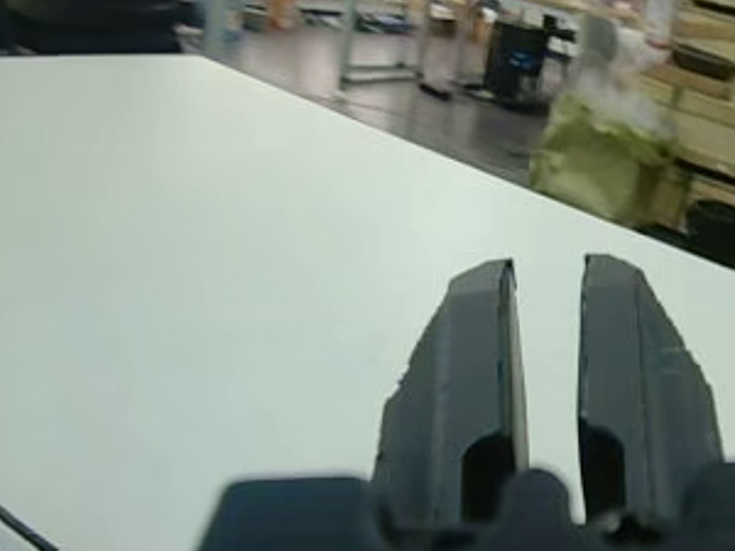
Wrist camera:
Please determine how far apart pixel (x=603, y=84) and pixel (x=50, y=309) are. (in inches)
103.6 in
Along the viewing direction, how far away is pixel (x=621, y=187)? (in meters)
2.508 m
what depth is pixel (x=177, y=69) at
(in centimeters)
100.6 cm
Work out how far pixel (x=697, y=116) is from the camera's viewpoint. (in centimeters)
267.6 cm
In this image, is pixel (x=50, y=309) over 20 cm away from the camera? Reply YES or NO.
YES
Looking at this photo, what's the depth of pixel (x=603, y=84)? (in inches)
107.0 in
